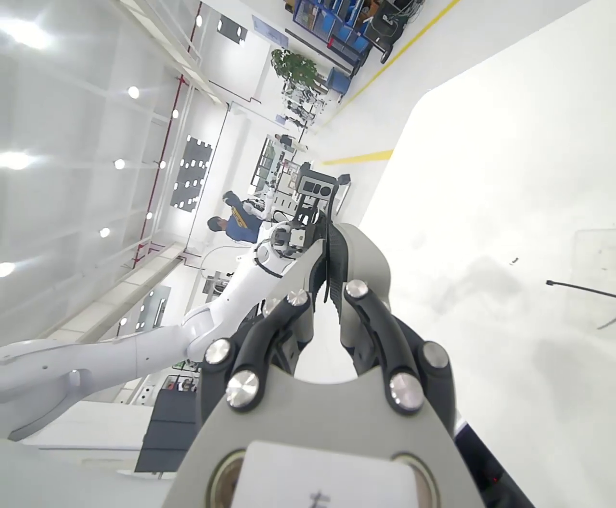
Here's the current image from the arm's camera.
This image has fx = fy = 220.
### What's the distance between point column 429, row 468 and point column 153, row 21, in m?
6.379

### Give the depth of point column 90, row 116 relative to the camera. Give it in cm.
396.1

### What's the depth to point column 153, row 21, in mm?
3888

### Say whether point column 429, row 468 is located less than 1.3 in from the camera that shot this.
No

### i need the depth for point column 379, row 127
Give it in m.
2.686

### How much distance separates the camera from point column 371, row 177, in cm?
245.5

